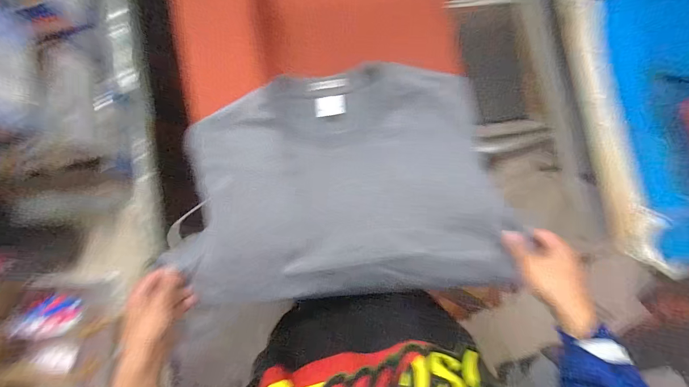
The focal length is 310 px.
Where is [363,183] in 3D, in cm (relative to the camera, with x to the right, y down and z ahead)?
(2.9, -1.6, 47.6)

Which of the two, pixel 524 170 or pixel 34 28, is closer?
pixel 34 28

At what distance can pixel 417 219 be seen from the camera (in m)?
0.477

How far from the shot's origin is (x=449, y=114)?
0.467 metres

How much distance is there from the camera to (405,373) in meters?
0.269

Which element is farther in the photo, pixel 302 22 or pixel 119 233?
pixel 119 233

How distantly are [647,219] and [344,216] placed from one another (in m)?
0.356

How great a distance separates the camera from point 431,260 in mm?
471

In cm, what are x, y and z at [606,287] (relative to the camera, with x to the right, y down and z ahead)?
(113.8, 41.0, 136.1)

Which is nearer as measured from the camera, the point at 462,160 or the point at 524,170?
the point at 462,160

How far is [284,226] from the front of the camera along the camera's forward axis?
0.460 m

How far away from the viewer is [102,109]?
0.523m

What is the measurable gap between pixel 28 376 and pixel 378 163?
2.157 ft

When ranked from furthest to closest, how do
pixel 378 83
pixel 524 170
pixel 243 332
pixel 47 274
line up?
1. pixel 524 170
2. pixel 243 332
3. pixel 47 274
4. pixel 378 83

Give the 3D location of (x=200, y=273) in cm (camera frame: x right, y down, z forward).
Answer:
(-21.6, 12.1, 47.2)

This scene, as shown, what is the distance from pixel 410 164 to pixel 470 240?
14.0 centimetres

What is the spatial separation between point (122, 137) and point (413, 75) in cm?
51.6

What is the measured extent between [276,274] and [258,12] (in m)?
0.387

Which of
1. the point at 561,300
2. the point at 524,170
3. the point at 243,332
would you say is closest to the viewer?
the point at 561,300

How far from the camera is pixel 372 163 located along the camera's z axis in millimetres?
474

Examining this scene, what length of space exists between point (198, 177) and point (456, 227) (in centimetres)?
38.8

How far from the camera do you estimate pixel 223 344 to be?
715mm

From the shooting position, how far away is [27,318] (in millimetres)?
504
